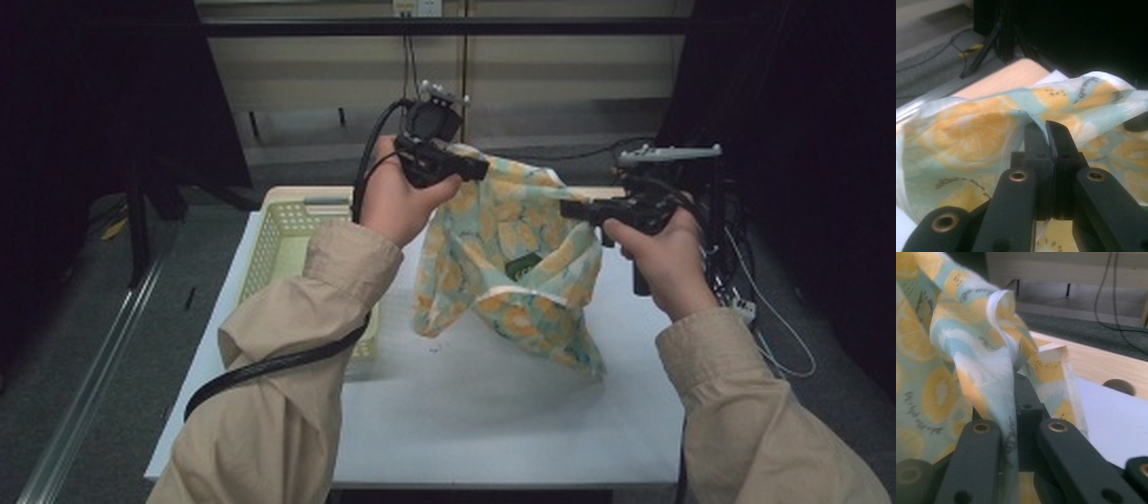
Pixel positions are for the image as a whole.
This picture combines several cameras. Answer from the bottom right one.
<question>From the camera, how far is pixel (x=1032, y=273)? In cm, please. Digits only.</question>
<answer>153.2</answer>
<question>Does pixel (x=1071, y=316) or pixel (x=1090, y=386) sit farther from the camera?</question>
<answer>pixel (x=1071, y=316)</answer>
<question>Please report the distance between the lens and pixel (x=1056, y=269). In cm, please. Digits only.</question>
<answer>144.7</answer>
<question>Pixel (x=1082, y=451) is less than 3.9 cm from camera, true? (Y/N)</question>
<answer>N</answer>
